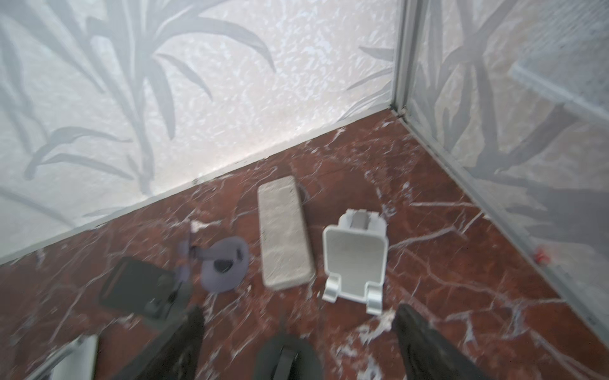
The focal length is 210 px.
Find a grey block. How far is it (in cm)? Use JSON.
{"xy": [288, 268], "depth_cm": 28.0}
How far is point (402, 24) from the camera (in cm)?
36.1
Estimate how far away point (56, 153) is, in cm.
39.2
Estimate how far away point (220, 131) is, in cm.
44.1
